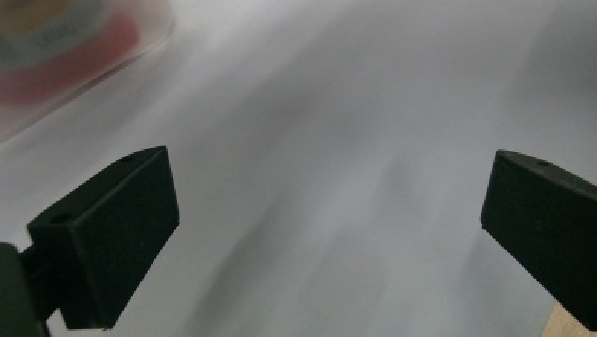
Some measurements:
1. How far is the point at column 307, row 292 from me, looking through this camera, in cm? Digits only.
12.1
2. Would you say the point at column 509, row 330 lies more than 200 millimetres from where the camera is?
No.
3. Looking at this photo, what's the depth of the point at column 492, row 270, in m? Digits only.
0.122
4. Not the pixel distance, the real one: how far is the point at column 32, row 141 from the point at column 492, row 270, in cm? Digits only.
20.9
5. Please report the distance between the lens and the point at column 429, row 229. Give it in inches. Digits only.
5.2
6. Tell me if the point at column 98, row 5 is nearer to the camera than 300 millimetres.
Yes.
